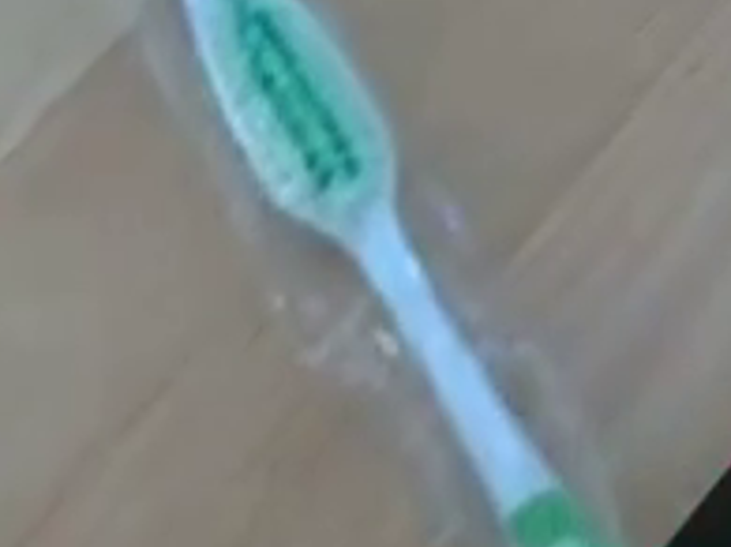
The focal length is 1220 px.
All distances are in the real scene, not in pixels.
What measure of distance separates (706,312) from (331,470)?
1.74 inches

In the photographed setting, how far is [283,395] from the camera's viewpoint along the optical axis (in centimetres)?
13.4

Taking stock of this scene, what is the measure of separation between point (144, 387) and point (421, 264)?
0.031 m

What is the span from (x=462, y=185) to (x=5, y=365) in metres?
0.050

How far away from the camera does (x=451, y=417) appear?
0.133m

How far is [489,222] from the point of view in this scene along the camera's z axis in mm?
135

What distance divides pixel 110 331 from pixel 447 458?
0.122ft

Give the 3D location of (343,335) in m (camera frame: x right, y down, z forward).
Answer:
(-0.002, 0.007, 0.135)

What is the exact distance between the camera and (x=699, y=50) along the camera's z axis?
0.446 ft

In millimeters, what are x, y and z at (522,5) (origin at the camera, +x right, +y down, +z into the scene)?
(18, -30, 137)

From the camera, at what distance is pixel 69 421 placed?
5.32 inches

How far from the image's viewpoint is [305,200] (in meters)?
0.134

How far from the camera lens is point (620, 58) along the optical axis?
136 mm

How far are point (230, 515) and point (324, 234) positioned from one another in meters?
0.031

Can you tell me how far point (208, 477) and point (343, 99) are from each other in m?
0.042

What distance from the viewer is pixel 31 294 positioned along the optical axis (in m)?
0.137

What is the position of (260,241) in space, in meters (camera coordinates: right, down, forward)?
(-0.010, -0.003, 0.136)

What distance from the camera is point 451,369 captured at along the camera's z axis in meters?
0.133
